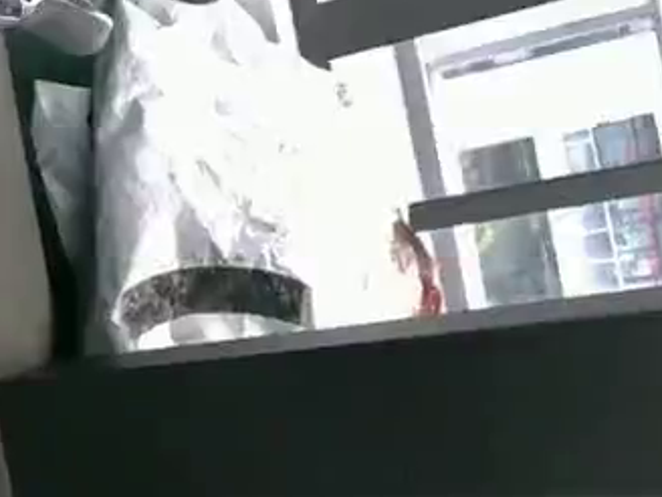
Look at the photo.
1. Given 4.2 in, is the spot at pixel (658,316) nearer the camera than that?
No.
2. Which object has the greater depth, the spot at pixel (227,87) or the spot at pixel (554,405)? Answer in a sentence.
Seen from the camera, of the spot at pixel (227,87) and the spot at pixel (554,405) the further one is the spot at pixel (227,87).
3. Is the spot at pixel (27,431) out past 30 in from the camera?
No.
